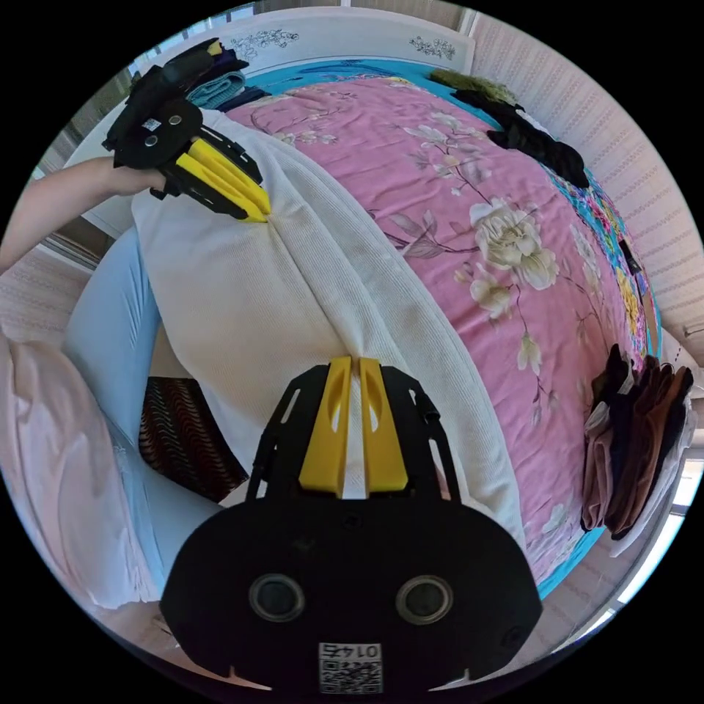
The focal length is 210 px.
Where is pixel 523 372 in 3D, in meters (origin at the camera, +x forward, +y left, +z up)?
(0.218, -0.233, -0.019)

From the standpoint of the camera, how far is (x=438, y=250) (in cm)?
24.1

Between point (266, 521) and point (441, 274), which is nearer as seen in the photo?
point (266, 521)

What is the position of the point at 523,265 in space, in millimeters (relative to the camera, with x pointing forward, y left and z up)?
(242, -283, 151)

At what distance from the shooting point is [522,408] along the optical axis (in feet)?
0.711

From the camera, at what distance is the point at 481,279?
236 mm

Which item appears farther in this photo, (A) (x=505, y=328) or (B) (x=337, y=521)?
(A) (x=505, y=328)

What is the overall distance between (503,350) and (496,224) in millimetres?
234

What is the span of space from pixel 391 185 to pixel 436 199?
3.00 inches

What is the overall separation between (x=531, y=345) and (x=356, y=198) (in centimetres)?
32.4

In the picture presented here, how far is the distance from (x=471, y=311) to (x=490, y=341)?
1.76 inches

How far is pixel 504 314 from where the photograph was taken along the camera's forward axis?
0.226 meters

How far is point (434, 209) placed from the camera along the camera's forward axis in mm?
254

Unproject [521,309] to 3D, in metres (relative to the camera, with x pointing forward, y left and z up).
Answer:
(0.227, -0.244, 0.070)

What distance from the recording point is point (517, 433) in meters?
0.217

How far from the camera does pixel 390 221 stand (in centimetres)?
24.4

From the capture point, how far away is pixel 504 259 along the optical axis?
9.58 inches

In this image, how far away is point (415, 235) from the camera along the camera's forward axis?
0.244 meters

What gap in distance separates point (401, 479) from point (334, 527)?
0.027 m

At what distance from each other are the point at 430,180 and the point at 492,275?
7.97 inches

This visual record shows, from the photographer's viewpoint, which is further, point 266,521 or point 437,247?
point 437,247
